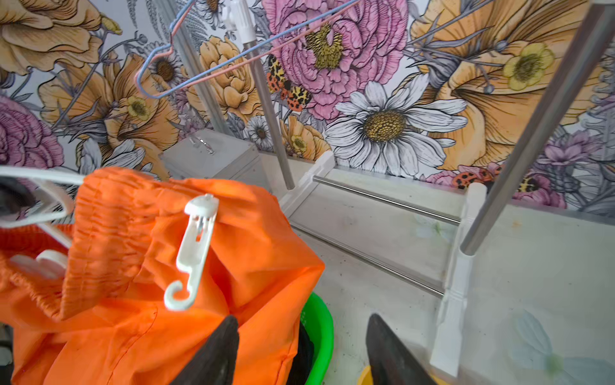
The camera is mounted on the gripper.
1. wrist cam: the orange fabric shorts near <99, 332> above or below the jaws' center line, how far
Use mm. Tell me briefly.
The orange fabric shorts are 144 mm down.
2. Before approaching the white clothespin near <201, 207>, how far must I move horizontally and vertically to be lined up? Use mm. Reply in plain English.
63 mm to the left and 25 mm up in the gripper's frame.
3. Which way should I jog the tool to line it up with the green basket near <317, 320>, left or right? Tell me briefly.
The green basket? right.
